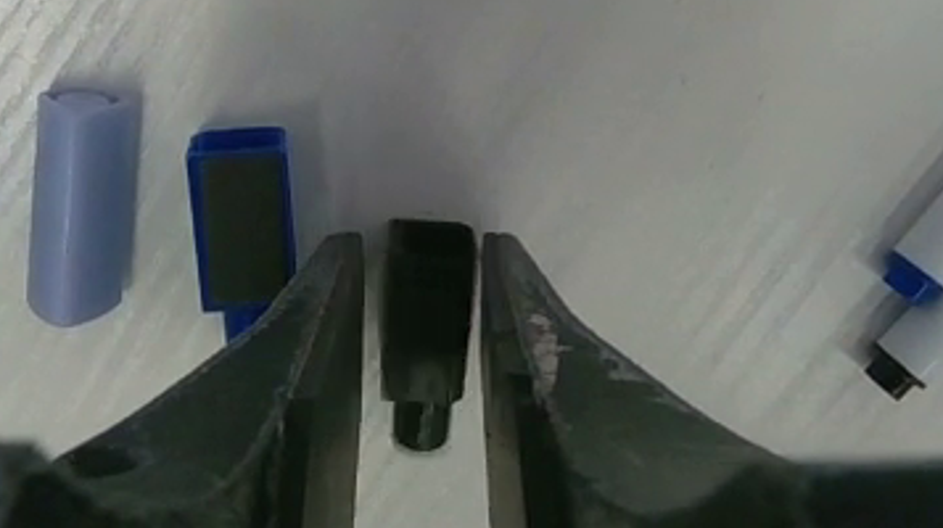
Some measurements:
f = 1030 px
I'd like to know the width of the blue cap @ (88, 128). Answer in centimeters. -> approx. 1.3 cm
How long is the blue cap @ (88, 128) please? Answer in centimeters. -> approx. 3.2 cm
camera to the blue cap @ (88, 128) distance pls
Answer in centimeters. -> approx. 13.1 cm
